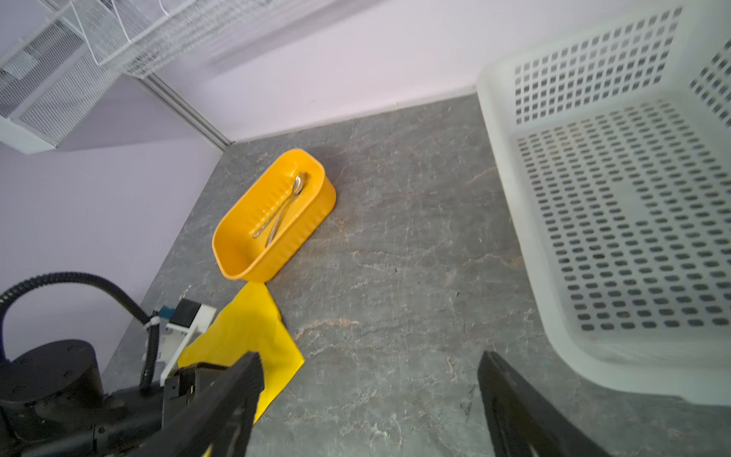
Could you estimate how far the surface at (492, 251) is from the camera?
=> 333 mm
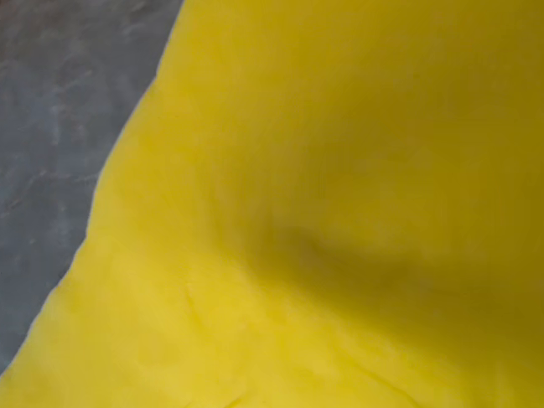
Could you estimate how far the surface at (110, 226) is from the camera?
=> 152 mm
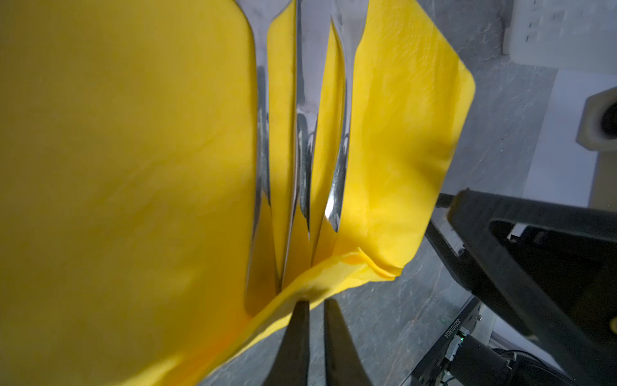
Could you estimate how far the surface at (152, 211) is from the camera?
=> 71 mm
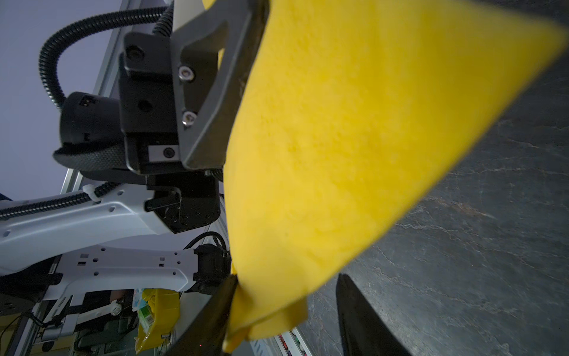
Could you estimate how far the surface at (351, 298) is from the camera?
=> 75 mm
